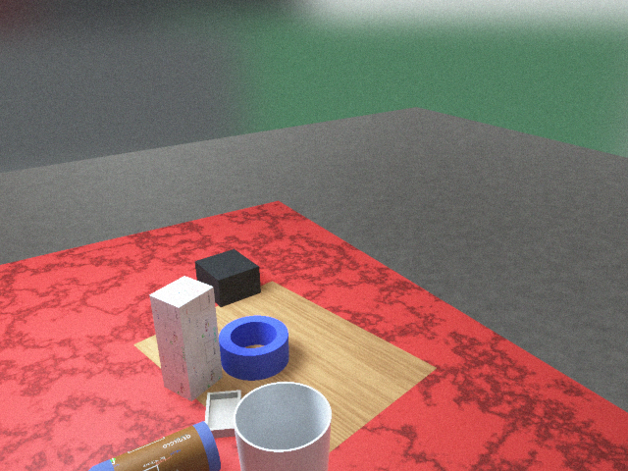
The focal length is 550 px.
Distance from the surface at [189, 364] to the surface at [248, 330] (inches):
6.1
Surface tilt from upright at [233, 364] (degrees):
0
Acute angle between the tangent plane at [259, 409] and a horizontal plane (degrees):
87
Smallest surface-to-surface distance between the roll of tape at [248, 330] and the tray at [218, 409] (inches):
1.6
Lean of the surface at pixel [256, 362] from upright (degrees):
0
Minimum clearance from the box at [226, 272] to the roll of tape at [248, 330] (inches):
4.9
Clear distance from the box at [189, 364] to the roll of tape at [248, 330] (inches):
0.4
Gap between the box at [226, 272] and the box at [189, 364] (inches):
6.9
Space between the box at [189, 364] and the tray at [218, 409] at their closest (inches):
0.7
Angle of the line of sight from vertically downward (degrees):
65
